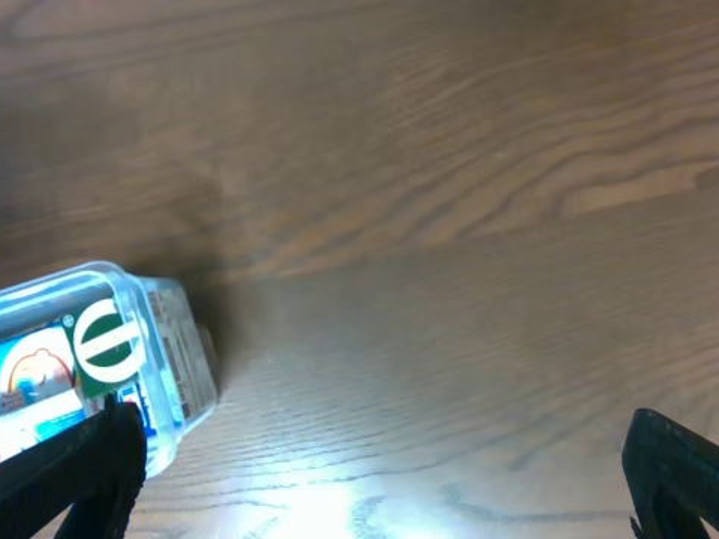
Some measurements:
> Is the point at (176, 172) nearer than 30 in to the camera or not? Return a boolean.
True
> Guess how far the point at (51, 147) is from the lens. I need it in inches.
16.2 in
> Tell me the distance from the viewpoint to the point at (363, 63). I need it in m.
0.376 m
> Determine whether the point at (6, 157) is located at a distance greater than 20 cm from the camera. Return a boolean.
True
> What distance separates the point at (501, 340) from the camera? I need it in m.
0.360 m
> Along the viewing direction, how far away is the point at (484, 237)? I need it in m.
0.362 m
